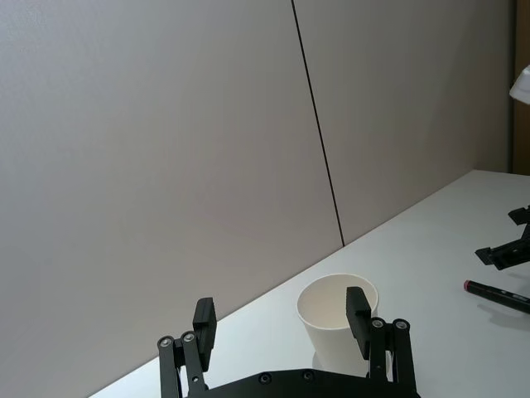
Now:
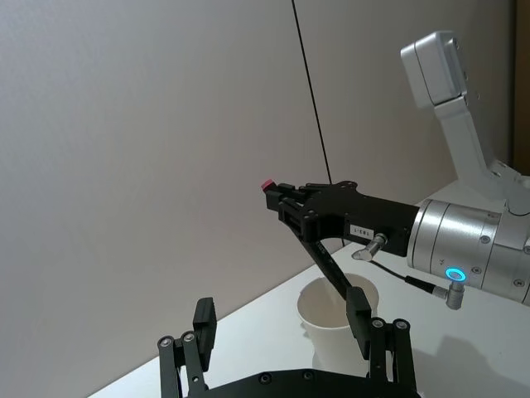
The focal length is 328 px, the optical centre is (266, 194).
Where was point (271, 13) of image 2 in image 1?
[271, 14]
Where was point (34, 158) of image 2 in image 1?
[35, 159]
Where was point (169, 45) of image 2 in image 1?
[169, 46]
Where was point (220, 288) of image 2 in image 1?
[220, 289]
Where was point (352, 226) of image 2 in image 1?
moved
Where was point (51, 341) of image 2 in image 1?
[52, 341]
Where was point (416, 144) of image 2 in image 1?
[416, 145]
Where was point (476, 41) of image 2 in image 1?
[476, 41]
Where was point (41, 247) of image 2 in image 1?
[42, 248]
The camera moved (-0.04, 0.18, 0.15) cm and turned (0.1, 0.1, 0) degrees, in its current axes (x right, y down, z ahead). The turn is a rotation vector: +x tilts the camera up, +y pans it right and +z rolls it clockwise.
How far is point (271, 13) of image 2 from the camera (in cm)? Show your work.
Match in image 1: (271, 14)
Lens distortion: small
With the camera's turn undone = (271, 14) rotated by (-0.1, -0.1, 0) degrees = (270, 15)
Shift in y = 15 - 13 = 2 px, too small to triangulate
Depth by eye ~ 47.6 cm
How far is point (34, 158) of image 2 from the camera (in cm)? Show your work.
Match in image 1: (35, 159)
Lens distortion: small
With the camera's turn undone = (35, 159) rotated by (-0.1, -0.1, 0) degrees = (34, 160)
Shift in y = 160 - 158 = 2 px, too small to triangulate
Depth by eye ~ 37.1 cm
